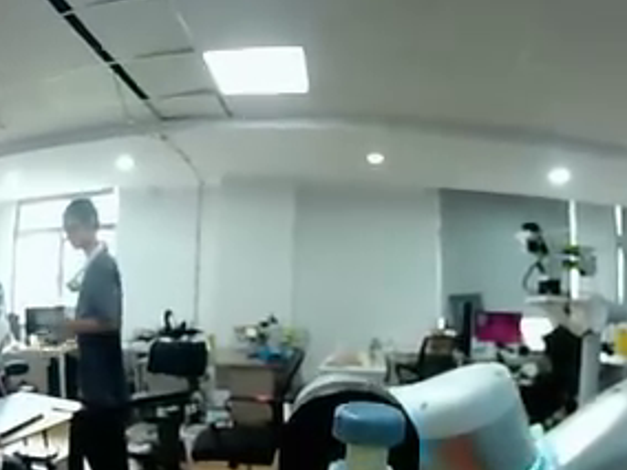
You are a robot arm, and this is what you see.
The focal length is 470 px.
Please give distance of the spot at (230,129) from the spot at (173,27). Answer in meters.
1.30
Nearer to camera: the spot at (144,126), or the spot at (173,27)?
spot at (173,27)
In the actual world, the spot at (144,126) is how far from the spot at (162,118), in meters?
0.16
